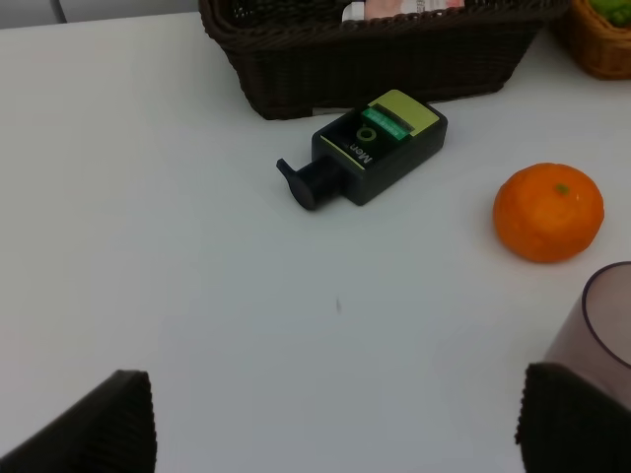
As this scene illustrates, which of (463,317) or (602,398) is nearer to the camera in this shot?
(602,398)

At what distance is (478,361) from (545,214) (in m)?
0.110

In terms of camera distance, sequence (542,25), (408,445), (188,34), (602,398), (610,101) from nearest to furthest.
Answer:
1. (602,398)
2. (408,445)
3. (542,25)
4. (610,101)
5. (188,34)

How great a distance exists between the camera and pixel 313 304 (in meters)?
0.417

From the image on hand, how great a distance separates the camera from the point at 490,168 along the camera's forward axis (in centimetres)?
49.7

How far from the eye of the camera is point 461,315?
16.16 inches

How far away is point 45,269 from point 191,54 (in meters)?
0.272

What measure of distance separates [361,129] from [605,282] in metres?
0.227

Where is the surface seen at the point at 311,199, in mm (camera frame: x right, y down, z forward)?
(-7, -30, 452)

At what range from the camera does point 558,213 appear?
40.8 centimetres

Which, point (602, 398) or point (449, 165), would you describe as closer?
point (602, 398)

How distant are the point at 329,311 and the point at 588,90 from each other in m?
0.337

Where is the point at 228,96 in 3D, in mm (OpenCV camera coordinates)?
(-86, -134, 561)

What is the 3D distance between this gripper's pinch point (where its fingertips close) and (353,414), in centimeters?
25.5

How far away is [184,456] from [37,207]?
239mm

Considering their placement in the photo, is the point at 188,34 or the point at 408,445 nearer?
the point at 408,445

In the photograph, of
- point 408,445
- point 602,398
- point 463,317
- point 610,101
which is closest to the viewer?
point 602,398

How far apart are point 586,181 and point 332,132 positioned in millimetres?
189

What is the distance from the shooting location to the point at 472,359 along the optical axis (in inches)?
15.35

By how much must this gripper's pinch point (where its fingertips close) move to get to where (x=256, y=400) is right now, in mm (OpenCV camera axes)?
(-43, 70, 250)

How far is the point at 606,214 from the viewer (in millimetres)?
465

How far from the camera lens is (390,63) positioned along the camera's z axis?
0.493 meters

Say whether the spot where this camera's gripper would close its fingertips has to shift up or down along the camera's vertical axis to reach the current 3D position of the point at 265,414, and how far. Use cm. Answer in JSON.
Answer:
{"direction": "down", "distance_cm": 7.7}

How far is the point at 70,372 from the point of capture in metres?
0.386

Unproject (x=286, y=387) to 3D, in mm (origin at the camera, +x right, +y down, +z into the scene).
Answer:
(-22, 94, 378)

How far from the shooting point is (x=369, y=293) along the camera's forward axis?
42.2 centimetres

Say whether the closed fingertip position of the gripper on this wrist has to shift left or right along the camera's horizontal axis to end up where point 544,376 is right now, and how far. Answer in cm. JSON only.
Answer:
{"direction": "right", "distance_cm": 3.8}
